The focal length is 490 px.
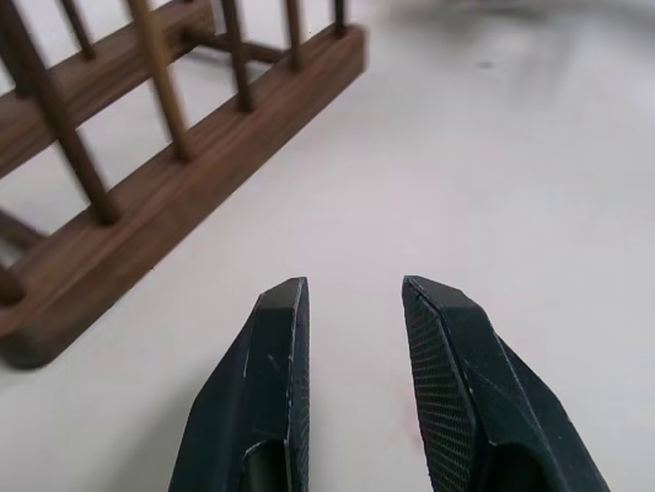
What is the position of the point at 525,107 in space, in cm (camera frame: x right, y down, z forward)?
(8.9, -6.2, 22.1)

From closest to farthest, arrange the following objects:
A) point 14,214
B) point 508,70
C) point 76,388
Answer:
1. point 76,388
2. point 14,214
3. point 508,70

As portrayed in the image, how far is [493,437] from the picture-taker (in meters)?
0.061

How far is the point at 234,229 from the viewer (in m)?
0.179

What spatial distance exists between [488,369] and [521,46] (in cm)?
23.8

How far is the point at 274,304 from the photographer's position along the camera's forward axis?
0.083 m

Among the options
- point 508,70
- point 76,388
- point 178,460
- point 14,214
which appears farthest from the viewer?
point 508,70

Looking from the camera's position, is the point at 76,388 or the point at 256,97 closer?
the point at 76,388

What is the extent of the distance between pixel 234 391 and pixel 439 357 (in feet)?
0.106

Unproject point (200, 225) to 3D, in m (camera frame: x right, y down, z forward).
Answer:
(-0.047, -0.008, 0.180)

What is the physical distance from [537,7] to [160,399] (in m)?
0.290

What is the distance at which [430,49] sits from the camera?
0.259 metres

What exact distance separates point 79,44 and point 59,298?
146mm

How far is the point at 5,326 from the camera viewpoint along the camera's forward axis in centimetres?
12.7

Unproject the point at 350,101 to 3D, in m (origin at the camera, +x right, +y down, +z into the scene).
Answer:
(0.011, -0.069, 0.232)

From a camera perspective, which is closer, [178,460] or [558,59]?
[178,460]

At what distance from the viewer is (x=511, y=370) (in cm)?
6.9

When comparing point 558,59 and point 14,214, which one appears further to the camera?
point 558,59

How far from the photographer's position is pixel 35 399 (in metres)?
0.136

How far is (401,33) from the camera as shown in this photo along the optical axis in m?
0.271

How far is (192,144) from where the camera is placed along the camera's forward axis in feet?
0.566

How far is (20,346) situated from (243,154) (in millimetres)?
101
